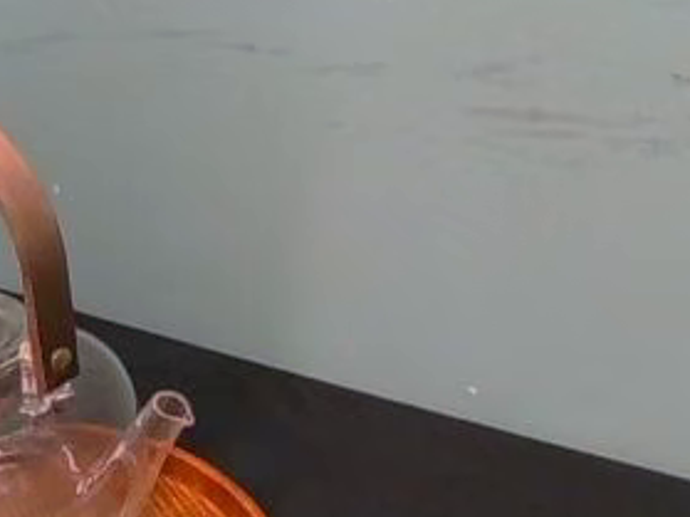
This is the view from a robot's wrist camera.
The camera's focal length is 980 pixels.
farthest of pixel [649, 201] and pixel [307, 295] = Pixel [307, 295]
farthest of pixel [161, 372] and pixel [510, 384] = Pixel [161, 372]
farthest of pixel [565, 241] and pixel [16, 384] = Pixel [565, 241]
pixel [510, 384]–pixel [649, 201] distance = 0.124 metres
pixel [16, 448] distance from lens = 0.352 metres
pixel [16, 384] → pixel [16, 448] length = 0.023 metres
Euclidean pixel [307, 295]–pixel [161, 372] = 0.096 metres
